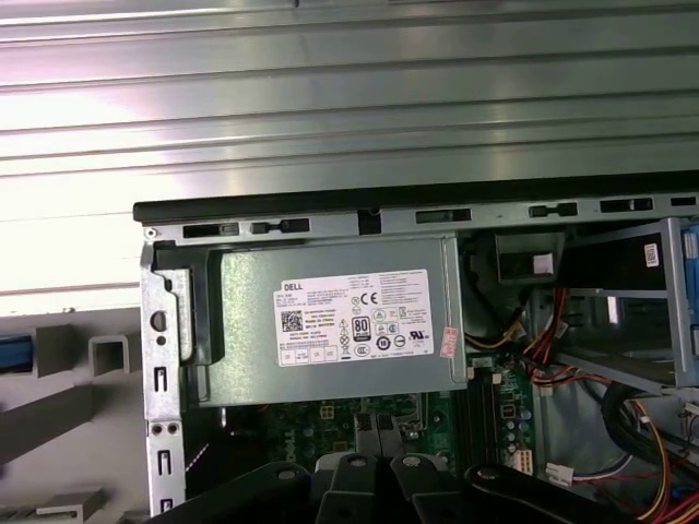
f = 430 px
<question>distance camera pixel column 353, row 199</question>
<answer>20.7 centimetres.</answer>
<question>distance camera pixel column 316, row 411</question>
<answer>34.8 centimetres.</answer>
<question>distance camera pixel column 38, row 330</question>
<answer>32.8 centimetres.</answer>
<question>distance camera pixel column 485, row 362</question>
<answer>35.4 centimetres.</answer>
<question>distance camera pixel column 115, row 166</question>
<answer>37.7 centimetres.</answer>
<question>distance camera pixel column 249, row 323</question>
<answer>21.4 centimetres.</answer>
